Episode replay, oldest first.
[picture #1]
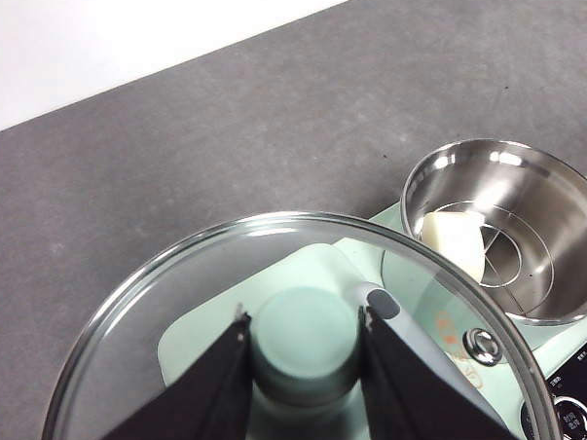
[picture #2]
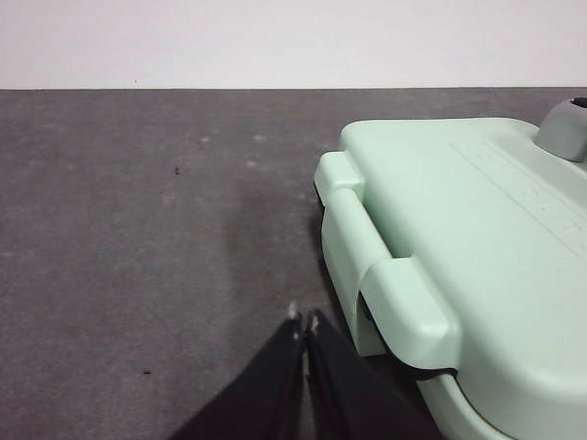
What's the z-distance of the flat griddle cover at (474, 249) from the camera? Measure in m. It's about 0.21 meters away.
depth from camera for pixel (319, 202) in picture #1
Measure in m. Pixel (319, 202) in picture #1 sits about 0.49 meters away.
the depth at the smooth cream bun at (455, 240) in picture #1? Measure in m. Roughly 0.34 meters from the viewpoint.
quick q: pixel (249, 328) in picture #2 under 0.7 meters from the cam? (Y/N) Y
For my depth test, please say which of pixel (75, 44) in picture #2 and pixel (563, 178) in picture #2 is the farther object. The more distant is pixel (75, 44) in picture #2.
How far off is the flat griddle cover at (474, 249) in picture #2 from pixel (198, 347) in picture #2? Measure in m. I get 0.17 meters.
